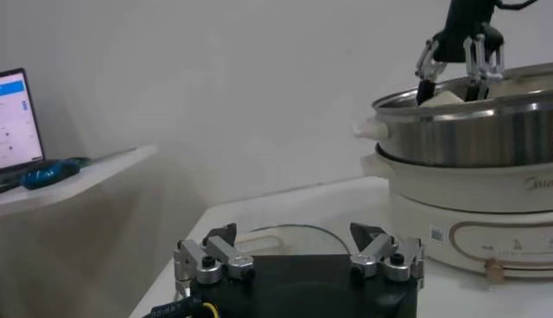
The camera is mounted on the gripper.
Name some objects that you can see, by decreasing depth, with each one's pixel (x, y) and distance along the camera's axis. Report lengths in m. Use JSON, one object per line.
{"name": "laptop", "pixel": [21, 144], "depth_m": 0.719}
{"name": "blue computer mouse", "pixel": [47, 174], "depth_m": 0.456}
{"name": "white electric cooker", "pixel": [473, 181], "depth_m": 0.313}
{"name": "stainless steel steamer pot", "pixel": [513, 126], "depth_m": 0.278}

